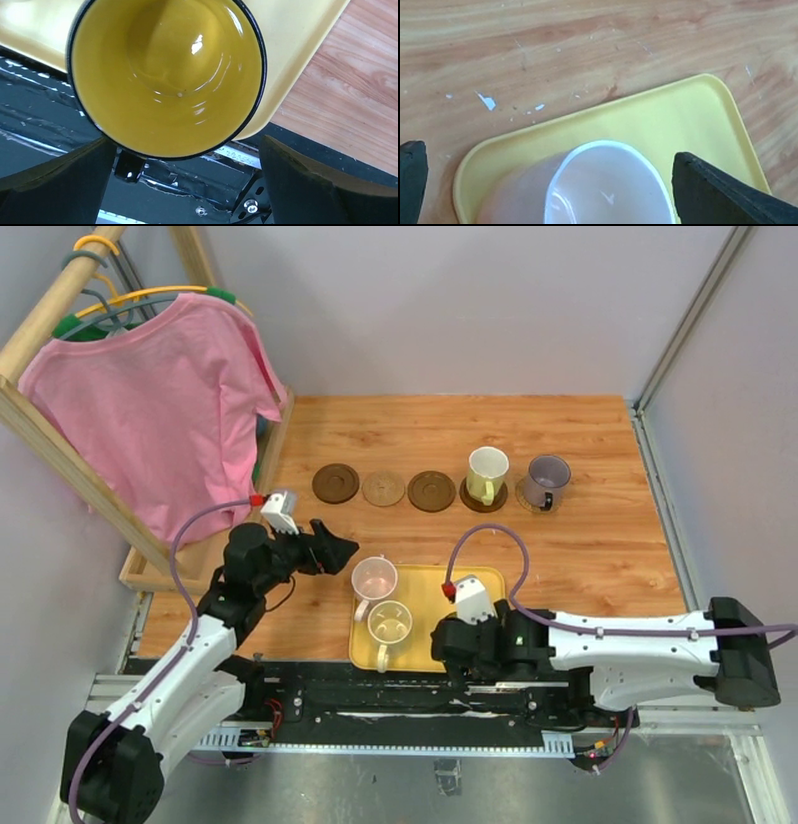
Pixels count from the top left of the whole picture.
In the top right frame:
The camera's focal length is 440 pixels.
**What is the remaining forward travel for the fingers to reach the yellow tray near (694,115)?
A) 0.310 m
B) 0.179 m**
B) 0.179 m

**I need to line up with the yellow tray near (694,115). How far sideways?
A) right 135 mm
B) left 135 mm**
A) right 135 mm

